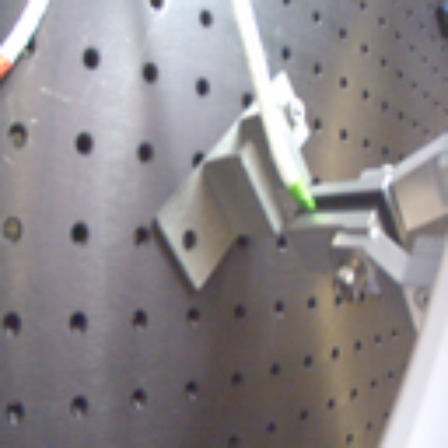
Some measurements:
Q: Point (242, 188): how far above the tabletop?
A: About 2.2 centimeters
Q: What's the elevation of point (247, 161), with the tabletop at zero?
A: About 2.9 centimeters
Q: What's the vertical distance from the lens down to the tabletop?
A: About 13.6 centimeters
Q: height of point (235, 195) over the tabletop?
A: About 1.5 centimeters
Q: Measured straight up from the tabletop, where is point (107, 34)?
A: About 0.0 centimeters
